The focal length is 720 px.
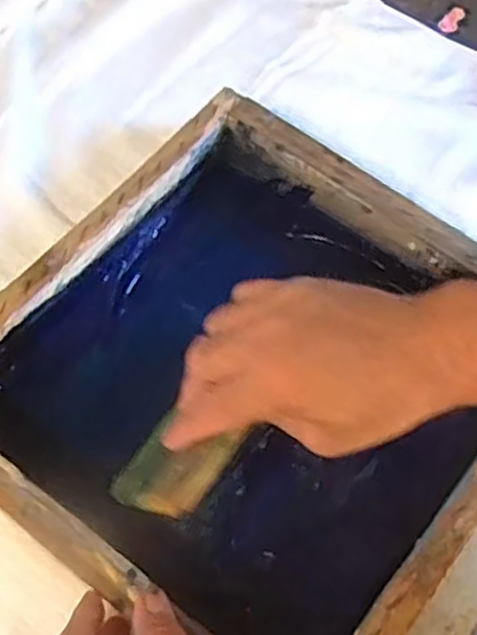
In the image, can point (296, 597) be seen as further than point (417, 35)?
No

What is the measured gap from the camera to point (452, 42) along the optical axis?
66.3cm

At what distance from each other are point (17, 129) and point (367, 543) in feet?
1.409

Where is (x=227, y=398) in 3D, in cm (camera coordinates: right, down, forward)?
(-0.5, 4.2, 36.4)

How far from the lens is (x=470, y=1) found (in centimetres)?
70.3

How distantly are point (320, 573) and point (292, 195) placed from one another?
0.283 m

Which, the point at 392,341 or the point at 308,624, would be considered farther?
the point at 308,624

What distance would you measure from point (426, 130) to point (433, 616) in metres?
0.384

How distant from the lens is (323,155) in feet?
1.756

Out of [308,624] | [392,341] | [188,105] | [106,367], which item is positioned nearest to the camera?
[392,341]

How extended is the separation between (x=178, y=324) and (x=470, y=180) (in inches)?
10.28

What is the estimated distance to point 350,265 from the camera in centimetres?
53.8

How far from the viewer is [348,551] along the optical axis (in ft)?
1.426

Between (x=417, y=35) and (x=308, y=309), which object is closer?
(x=308, y=309)

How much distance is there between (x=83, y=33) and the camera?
67.0 centimetres

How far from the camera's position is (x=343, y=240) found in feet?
1.776

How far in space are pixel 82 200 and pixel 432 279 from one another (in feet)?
0.899

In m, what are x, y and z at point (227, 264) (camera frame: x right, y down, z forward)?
(-0.008, -0.038, 0.548)

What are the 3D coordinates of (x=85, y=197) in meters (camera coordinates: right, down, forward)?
(-0.119, -0.091, 0.575)

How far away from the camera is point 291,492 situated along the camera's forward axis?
0.452 m

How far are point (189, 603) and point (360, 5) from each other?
53.9cm

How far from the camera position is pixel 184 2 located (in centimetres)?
66.5

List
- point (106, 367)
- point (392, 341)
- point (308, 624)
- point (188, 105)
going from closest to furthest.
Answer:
point (392, 341), point (308, 624), point (106, 367), point (188, 105)
